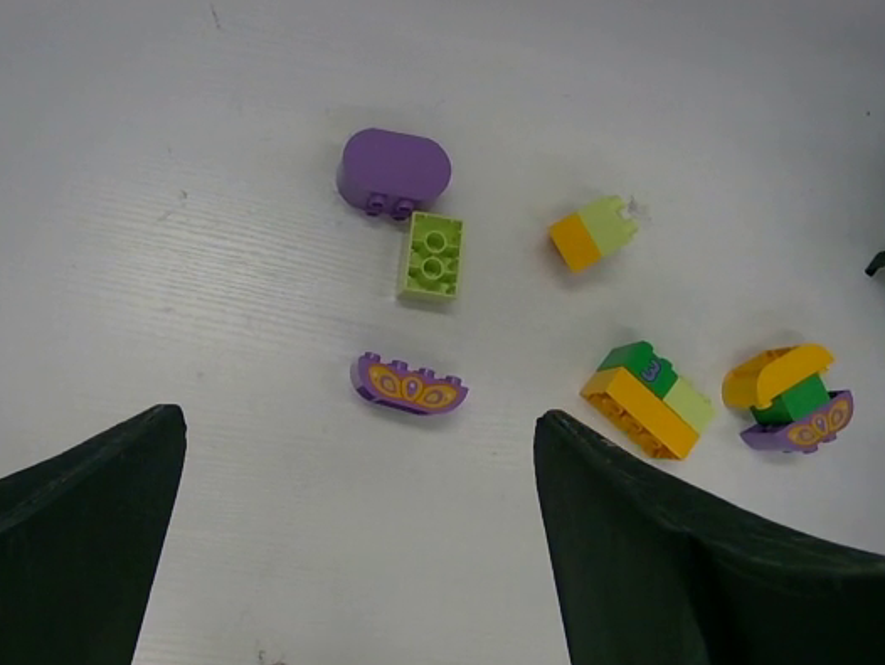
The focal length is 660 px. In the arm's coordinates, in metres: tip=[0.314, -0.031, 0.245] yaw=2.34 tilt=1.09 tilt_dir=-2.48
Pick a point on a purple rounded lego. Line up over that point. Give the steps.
Purple rounded lego: pixel (394, 175)
Spot straight below the gripper: (284, 454)
Offset right in the image: about 0.053 m
Offset up in the image: about 0.154 m
Image right, in the arm's axes = (cos(yaw), sin(yaw)) = (cos(2.34), sin(2.34)) = (-0.696, 0.718)
Image up, in the arm's axes = (-sin(yaw), cos(yaw)) = (-0.718, -0.696)
Move = offset right * image right + offset up * image up = 0.053 * (-0.696, 0.718) + 0.154 * (-0.718, -0.696) = (-0.147, -0.069) m
Goal = tip + move = (0.314, -0.031) + (-0.147, -0.069) = (0.167, -0.100) m
Distance to move = sqrt((-0.147)^2 + (-0.069)^2) = 0.162 m
Lined up before moving (within 0.02 m)? 0.162 >= 0.02, so no
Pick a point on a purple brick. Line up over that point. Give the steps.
Purple brick: pixel (382, 383)
Spot straight below the gripper: (284, 454)
Offset right in the image: about 0.049 m
Offset up in the image: about 0.038 m
Image right, in the arm's axes = (cos(yaw), sin(yaw)) = (cos(2.34), sin(2.34)) = (-0.696, 0.718)
Image up, in the arm's axes = (-sin(yaw), cos(yaw)) = (-0.718, -0.696)
Move = offset right * image right + offset up * image up = 0.049 * (-0.696, 0.718) + 0.038 * (-0.718, -0.696) = (-0.061, 0.009) m
Goal = tip + move = (0.314, -0.031) + (-0.061, 0.009) = (0.253, -0.022) m
Distance to move = sqrt((-0.061)^2 + 0.009^2) = 0.062 m
Lined up before moving (within 0.02 m)? 0.062 >= 0.02, so no
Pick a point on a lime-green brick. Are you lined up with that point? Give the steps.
Lime-green brick: pixel (682, 399)
Spot straight below the gripper: (284, 454)
Offset right in the image: about 0.227 m
Offset up in the image: about 0.033 m
Image right, in the arm's axes = (cos(yaw), sin(yaw)) = (cos(2.34), sin(2.34)) = (-0.696, 0.718)
Image up, in the arm's axes = (-sin(yaw), cos(yaw)) = (-0.718, -0.696)
Move = offset right * image right + offset up * image up = 0.227 * (-0.696, 0.718) + 0.033 * (-0.718, -0.696) = (-0.182, 0.140) m
Goal = tip + move = (0.314, -0.031) + (-0.182, 0.140) = (0.132, 0.109) m
Distance to move = sqrt((-0.182)^2 + 0.140^2) = 0.230 m
Lined up (within 0.02 m)? 0.230 >= 0.02, so no
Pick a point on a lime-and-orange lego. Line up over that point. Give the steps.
Lime-and-orange lego: pixel (614, 391)
Spot straight below the gripper: (284, 454)
Offset right in the image: about 0.185 m
Offset up in the image: about 0.037 m
Image right, in the arm's axes = (cos(yaw), sin(yaw)) = (cos(2.34), sin(2.34)) = (-0.696, 0.718)
Image up, in the arm's axes = (-sin(yaw), cos(yaw)) = (-0.718, -0.696)
Move = offset right * image right + offset up * image up = 0.185 * (-0.696, 0.718) + 0.037 * (-0.718, -0.696) = (-0.155, 0.107) m
Goal = tip + move = (0.314, -0.031) + (-0.155, 0.107) = (0.159, 0.076) m
Distance to move = sqrt((-0.155)^2 + 0.107^2) = 0.188 m
Lined up before moving (within 0.02 m)? 0.188 >= 0.02, so no
